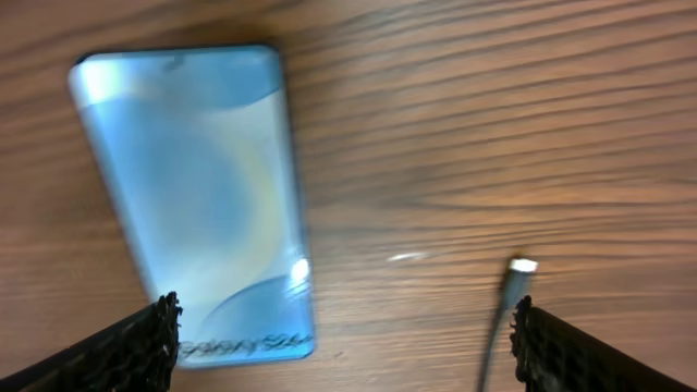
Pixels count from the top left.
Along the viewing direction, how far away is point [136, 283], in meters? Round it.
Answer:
0.18
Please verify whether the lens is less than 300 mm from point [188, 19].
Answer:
yes
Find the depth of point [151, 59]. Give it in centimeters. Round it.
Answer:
13
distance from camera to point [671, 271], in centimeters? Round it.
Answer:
20
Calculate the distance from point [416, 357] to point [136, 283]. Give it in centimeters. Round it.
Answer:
16
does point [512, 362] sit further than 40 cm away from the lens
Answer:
no
